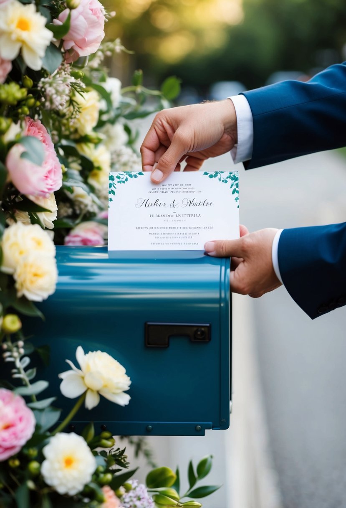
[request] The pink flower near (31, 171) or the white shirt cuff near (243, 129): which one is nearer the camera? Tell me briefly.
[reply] The pink flower is the nearer one.
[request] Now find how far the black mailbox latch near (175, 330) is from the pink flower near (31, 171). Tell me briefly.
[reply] roughly 276 millimetres
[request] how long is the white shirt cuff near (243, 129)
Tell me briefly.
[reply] My estimate is 104 millimetres.
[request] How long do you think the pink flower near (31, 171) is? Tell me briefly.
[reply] close to 89 millimetres
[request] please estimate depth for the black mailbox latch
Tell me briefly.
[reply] 1083 millimetres.
